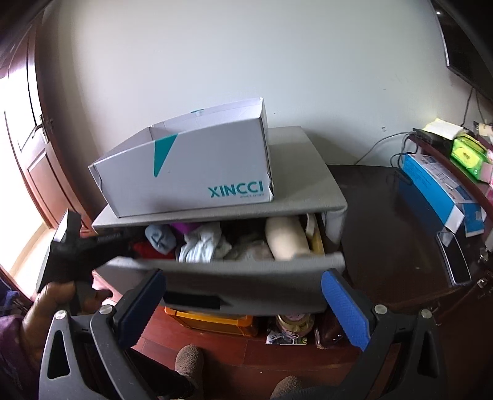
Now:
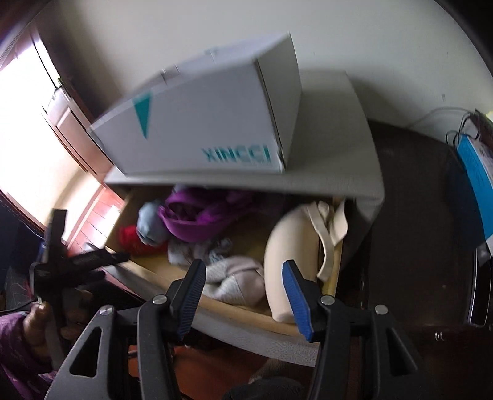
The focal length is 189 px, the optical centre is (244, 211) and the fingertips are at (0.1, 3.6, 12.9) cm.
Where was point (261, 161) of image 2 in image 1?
[255, 193]
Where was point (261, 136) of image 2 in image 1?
[257, 173]
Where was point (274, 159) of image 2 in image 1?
[266, 191]
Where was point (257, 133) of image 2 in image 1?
[254, 171]
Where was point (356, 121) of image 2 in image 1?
[315, 161]
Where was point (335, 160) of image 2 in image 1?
[305, 189]
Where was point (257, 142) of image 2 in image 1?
[254, 178]
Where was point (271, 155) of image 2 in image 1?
[264, 188]
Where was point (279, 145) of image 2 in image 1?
[270, 179]
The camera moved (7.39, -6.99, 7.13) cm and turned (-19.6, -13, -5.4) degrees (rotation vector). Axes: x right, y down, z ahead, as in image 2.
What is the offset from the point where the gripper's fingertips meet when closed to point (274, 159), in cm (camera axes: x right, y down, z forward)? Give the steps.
Same point in image 1: (266, 191)
Lens distortion: small
With the camera's turn undone = (266, 191) rotated by (19.6, 13, 5.4) degrees = (322, 122)
Shift in x = 322 − 274 = 48 px
Pixels from centre = 322 − 244 = 78 px
Depth = (focal length × move right − pixels from centre × move ahead) ÷ shift = (189 × 7.39 − 78 × 7.13) ÷ 48 = (1396.71 − 556.14) ÷ 48 = 840.57 ÷ 48 = 17.5 cm
Right of the camera ≈ 2.9 cm
Down from the camera ≈ -5.0 cm
From the fingertips = (right, down, depth) − fingertips = (2.9, -5.0, 17.5) − (0.1, 3.6, 12.9) = (2.8, -8.6, 4.6) cm
Between the fingers? no
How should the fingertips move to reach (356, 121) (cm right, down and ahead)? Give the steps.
Same point in image 1: (315, 161)
Lens distortion: too large to triangulate
Estimated depth ≈ 19.3 cm
Right of the camera ≈ 14.5 cm
Down from the camera ≈ -11.7 cm
From the fingertips = (right, down, depth) − fingertips = (14.5, -11.7, 19.3) − (0.1, 3.6, 12.9) = (14.4, -15.3, 6.4) cm
Between the fingers? no
